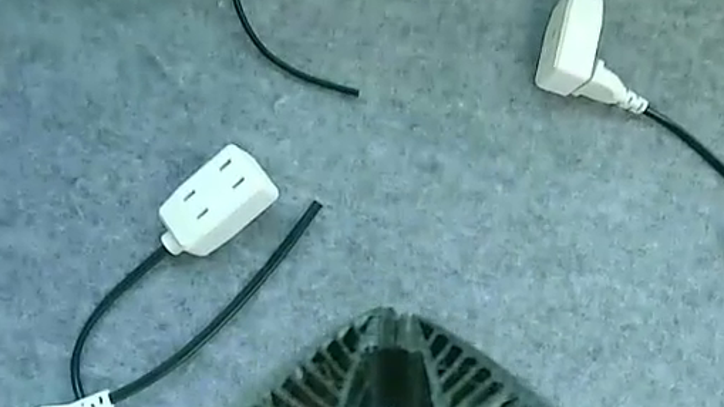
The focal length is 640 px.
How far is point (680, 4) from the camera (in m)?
0.370
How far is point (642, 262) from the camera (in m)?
0.337
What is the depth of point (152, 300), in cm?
30.6
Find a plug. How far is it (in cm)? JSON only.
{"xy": [215, 204], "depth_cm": 29.6}
